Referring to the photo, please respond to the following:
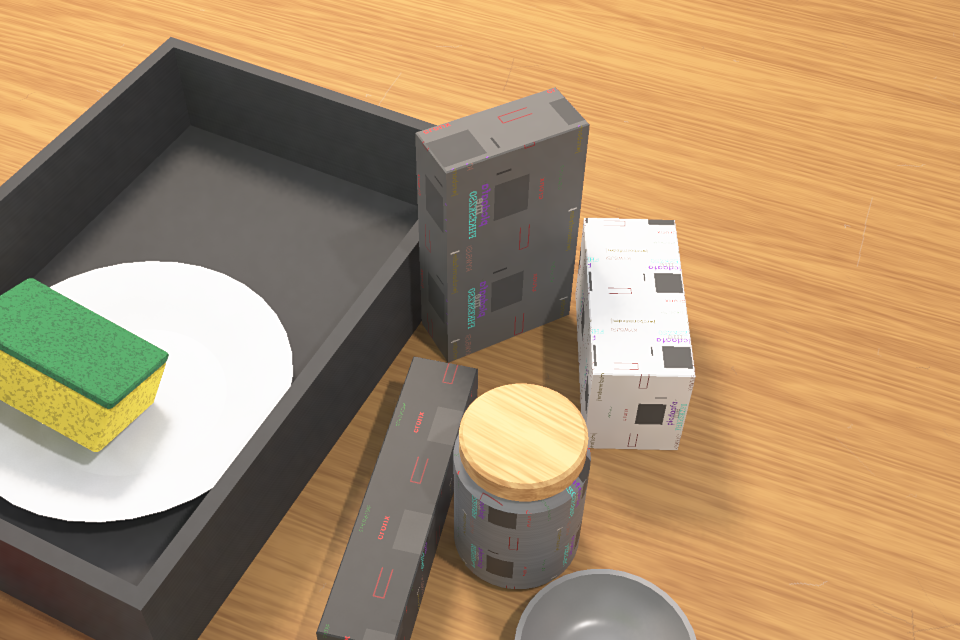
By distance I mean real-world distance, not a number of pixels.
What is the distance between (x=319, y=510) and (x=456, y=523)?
91 millimetres

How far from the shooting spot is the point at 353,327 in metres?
0.67

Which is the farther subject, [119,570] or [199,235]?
[199,235]

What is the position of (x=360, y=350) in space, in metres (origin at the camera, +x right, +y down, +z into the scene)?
(-0.071, 0.018, 0.695)

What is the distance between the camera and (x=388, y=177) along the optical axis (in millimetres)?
838

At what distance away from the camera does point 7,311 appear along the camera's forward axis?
67.5 centimetres

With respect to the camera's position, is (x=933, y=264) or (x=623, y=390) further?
(x=933, y=264)

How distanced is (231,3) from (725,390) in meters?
0.56

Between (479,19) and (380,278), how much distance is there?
0.39 m

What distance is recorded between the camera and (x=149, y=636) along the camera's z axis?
0.58 m

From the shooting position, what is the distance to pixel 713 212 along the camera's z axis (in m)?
0.85

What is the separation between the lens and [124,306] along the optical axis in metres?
0.76

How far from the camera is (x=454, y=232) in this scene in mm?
668

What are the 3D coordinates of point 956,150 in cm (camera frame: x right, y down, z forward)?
(36.5, -13.0, 89.9)

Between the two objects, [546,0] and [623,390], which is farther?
[546,0]

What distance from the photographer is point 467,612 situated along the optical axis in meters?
0.64

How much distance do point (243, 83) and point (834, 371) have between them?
1.486 feet
